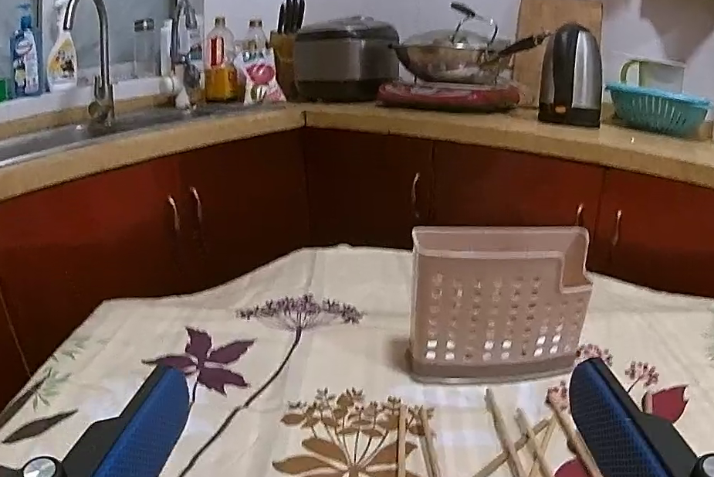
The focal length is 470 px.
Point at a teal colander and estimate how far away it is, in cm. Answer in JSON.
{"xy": [651, 110], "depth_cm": 95.9}
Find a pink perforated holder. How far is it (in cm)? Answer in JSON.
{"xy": [501, 299], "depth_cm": 43.5}
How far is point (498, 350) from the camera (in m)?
0.458
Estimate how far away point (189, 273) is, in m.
0.933
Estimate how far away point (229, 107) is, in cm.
123.8
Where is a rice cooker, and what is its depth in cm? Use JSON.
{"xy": [343, 58], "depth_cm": 121.0}
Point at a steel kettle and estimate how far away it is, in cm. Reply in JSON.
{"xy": [570, 97], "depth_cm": 93.8}
